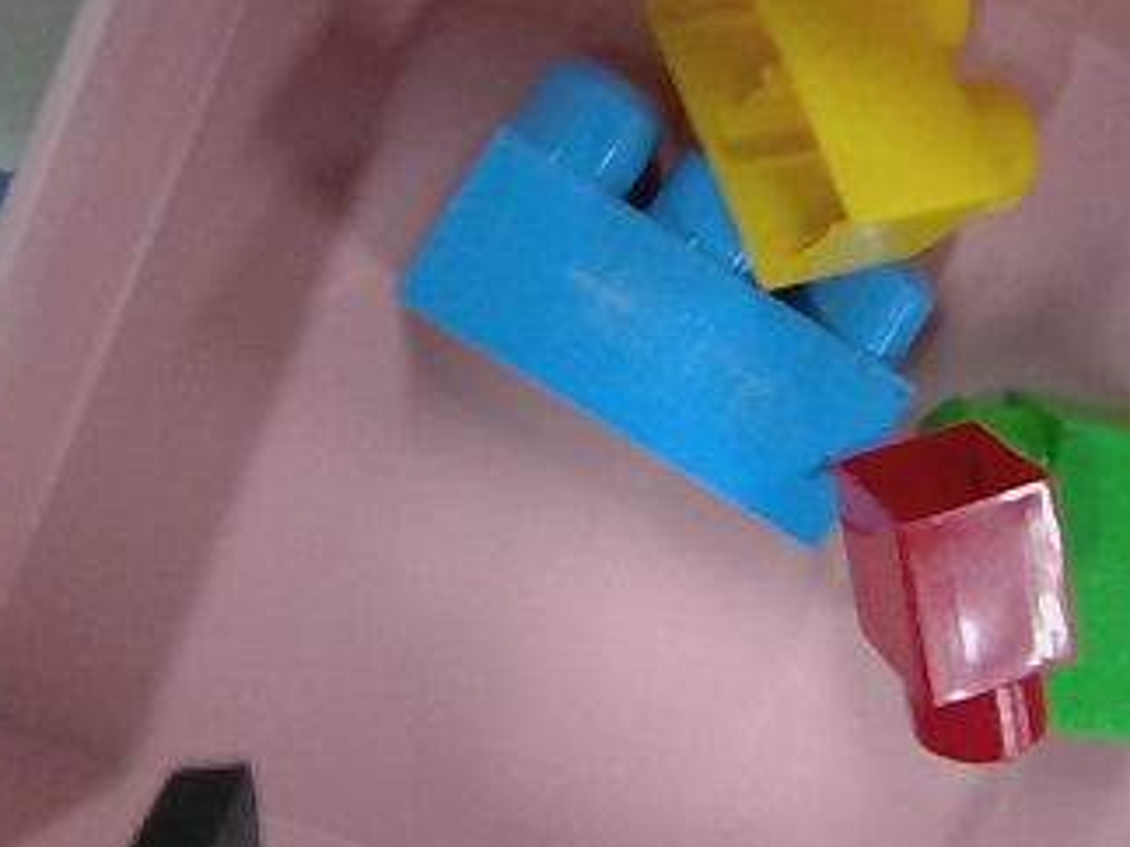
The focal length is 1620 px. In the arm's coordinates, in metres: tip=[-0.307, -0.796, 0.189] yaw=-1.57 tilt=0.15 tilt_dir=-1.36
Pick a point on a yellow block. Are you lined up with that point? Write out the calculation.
Yellow block: at (806, 29)
Spot straight below the gripper: (583, 409)
Error right in the image ≈ 0.037 m
Error up in the image ≈ 0.077 m
Image right, in the arm's axes = (cos(yaw), sin(yaw)) = (cos(-1.57), sin(-1.57)) = (0.001, -1.000)
Image up, in the arm's axes = (-sin(yaw), cos(yaw)) = (1.000, 0.001)
Move = error right · image right + error up · image up = 0.037 · (0.001, -1.000) + 0.077 · (1.000, 0.001) = (0.077, -0.037) m
Target = tip + move = (-0.307, -0.796) + (0.077, -0.037) = (-0.230, -0.833) m
Length of the move = √(0.077² + (-0.037)²) = 0.085 m
Lined up (within 0.02 m)? 0.085 ≥ 0.02, so no
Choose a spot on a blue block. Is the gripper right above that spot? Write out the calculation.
Blue block: at (624, 309)
Spot straight below the gripper: (583, 409)
Error right in the image ≈ 0.005 m
Error up in the image ≈ 0.026 m
Image right, in the arm's axes = (cos(yaw), sin(yaw)) = (cos(-1.57), sin(-1.57)) = (0.001, -1.000)
Image up, in the arm's axes = (-sin(yaw), cos(yaw)) = (1.000, 0.001)
Move = error right · image right + error up · image up = 0.005 · (0.001, -1.000) + 0.026 · (1.000, 0.001) = (0.026, -0.005) m
Target = tip + move = (-0.307, -0.796) + (0.026, -0.005) = (-0.281, -0.801) m
Length of the move = √(0.026² + (-0.005)²) = 0.026 m
Lined up (within 0.02 m)? 0.026 ≥ 0.02, so no
